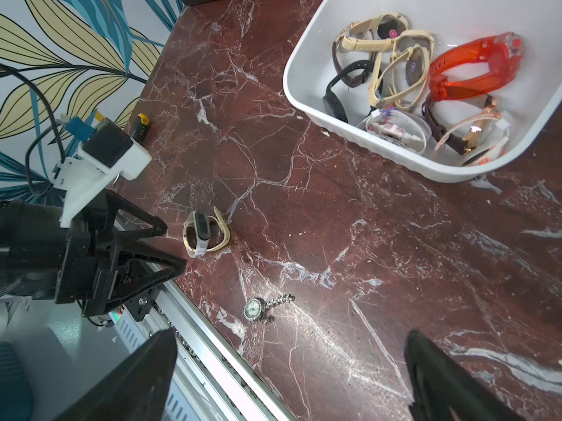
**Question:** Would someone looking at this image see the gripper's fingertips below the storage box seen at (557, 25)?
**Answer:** yes

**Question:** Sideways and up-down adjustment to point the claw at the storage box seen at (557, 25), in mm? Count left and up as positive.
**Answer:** [-221, +125]

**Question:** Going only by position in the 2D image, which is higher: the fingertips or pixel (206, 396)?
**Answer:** the fingertips

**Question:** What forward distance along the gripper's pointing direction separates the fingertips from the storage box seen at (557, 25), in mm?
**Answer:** 175

